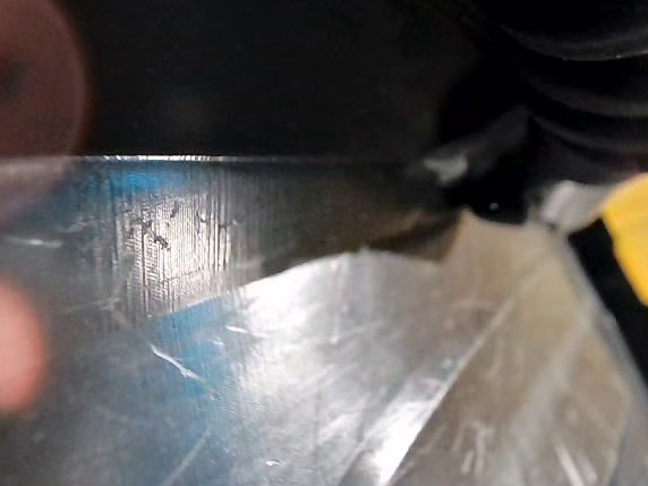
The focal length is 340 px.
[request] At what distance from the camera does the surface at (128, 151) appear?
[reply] Around 55 millimetres
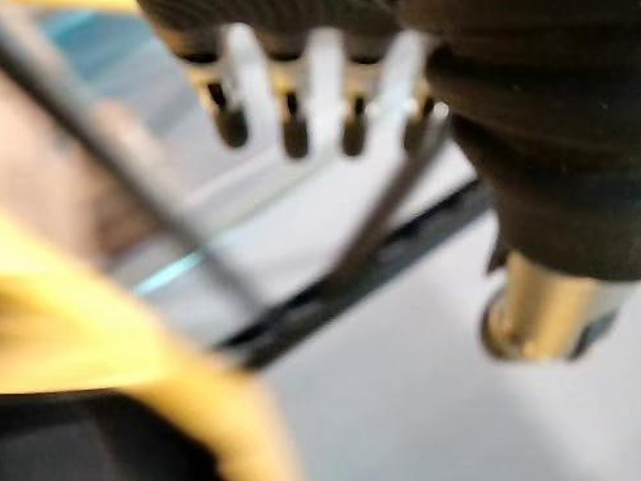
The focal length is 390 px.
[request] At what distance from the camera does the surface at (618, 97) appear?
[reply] Around 66 millimetres
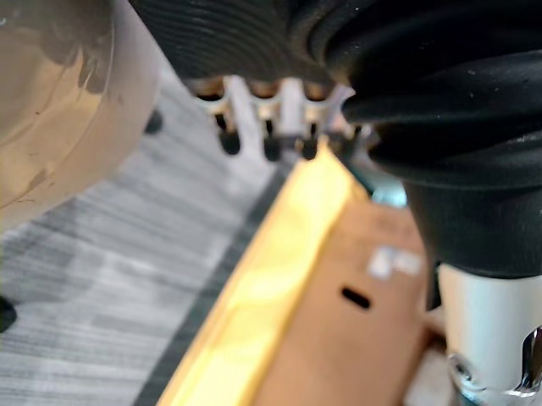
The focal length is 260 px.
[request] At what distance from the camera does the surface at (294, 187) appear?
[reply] Around 564 millimetres
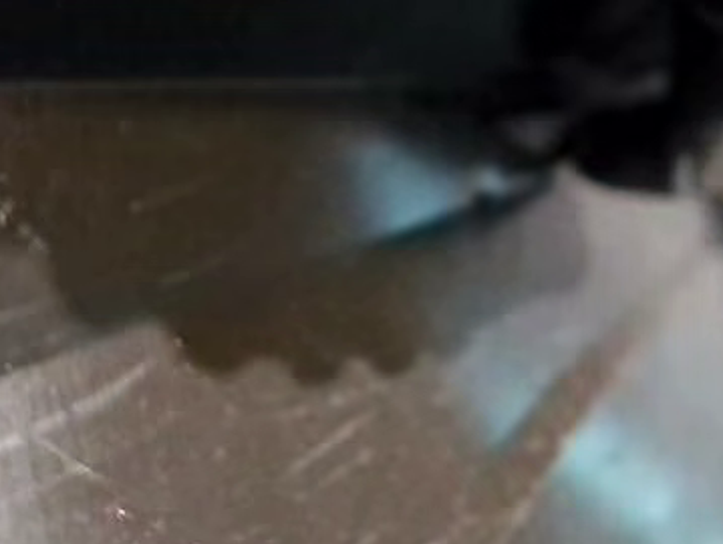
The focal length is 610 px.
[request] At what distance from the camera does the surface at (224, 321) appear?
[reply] Around 98 millimetres
